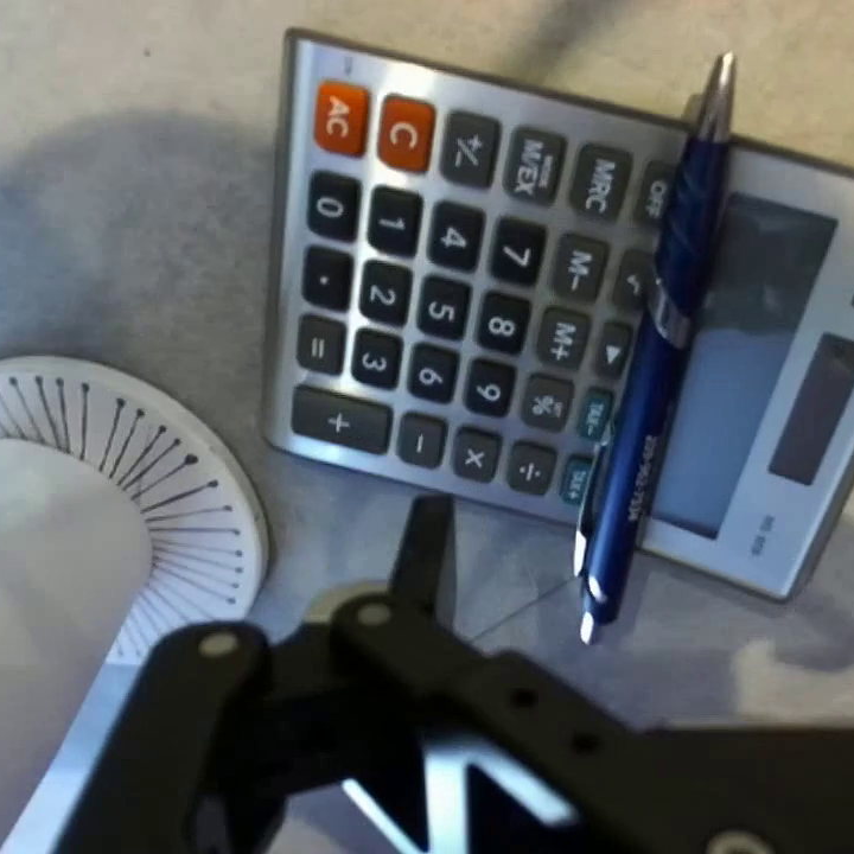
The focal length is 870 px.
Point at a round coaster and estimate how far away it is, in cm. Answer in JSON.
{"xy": [204, 488], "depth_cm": 23.8}
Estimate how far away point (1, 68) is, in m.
0.196
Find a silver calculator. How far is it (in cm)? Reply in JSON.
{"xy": [827, 295], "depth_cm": 17.8}
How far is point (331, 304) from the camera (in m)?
0.200
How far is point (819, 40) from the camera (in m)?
0.176
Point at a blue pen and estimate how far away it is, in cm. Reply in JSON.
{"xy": [657, 355], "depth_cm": 18.5}
